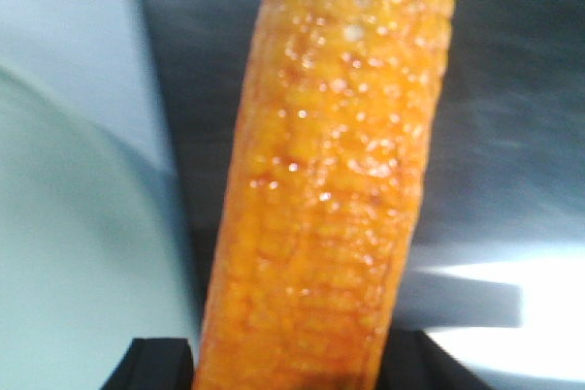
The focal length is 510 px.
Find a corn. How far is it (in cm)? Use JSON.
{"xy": [346, 72], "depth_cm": 8.7}
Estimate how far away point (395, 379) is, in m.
0.100
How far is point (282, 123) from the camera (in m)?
0.090
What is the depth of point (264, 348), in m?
0.093
